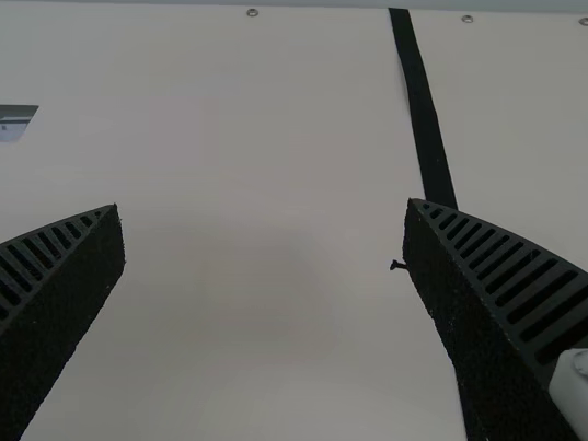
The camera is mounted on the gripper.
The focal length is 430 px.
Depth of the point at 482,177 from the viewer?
35.8 cm from the camera.
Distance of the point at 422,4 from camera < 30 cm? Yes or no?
no
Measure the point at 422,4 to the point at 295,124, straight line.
Around 29.5 cm, point to point.
